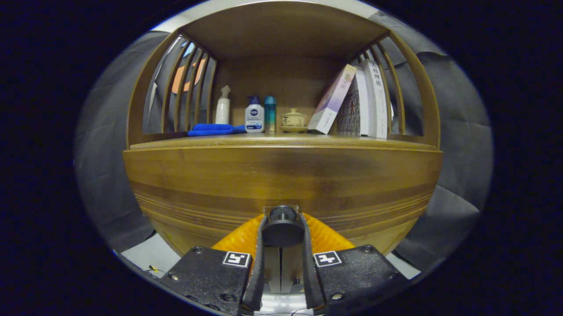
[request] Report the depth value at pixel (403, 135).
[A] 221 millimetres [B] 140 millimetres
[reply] A
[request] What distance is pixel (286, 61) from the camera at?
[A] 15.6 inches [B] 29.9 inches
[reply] A
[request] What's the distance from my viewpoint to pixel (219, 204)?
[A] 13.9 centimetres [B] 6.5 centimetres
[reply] A
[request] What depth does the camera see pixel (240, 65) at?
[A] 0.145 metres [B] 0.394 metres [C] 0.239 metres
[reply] B
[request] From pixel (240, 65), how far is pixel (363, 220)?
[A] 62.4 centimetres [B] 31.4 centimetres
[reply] A
